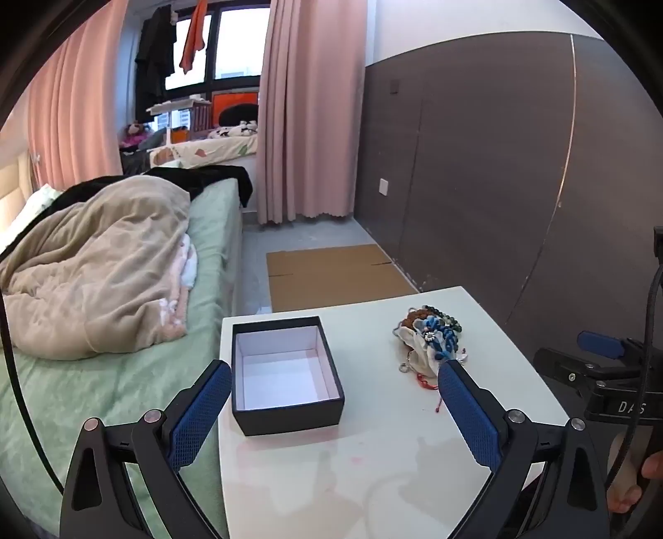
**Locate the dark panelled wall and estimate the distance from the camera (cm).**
(x=497, y=166), 63.0 centimeters

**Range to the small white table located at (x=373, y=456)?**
21.8 centimeters

